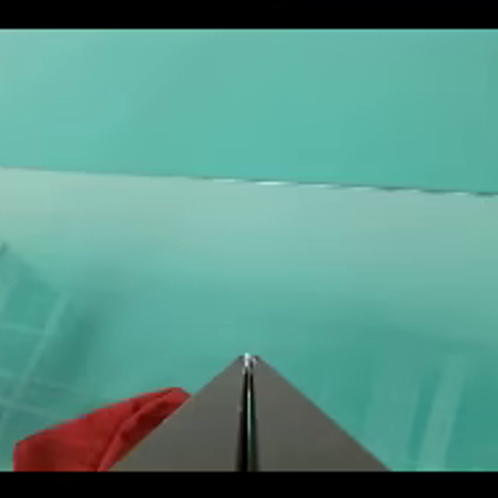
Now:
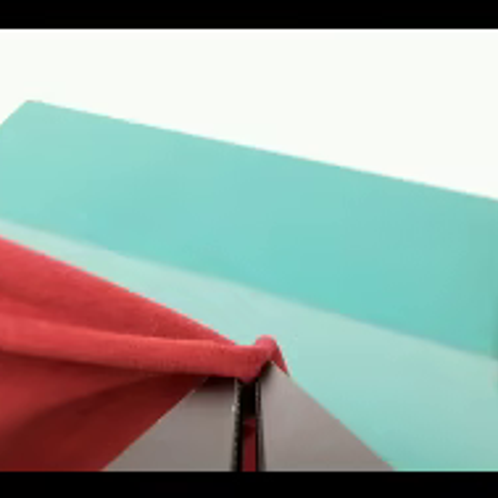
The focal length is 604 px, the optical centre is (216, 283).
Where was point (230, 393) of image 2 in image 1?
on the gripper
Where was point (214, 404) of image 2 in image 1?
on the gripper
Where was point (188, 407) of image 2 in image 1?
on the gripper
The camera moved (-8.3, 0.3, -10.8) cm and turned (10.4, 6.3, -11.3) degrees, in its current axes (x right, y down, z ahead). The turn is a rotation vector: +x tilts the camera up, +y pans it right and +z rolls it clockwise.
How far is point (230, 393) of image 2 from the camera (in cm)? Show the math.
Same point in image 1: it moves with the camera, so can't triangulate
Depth by eye ≈ 13.9 cm
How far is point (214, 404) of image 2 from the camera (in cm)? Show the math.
Same point in image 1: it moves with the camera, so can't triangulate
Depth by eye ≈ 13.2 cm
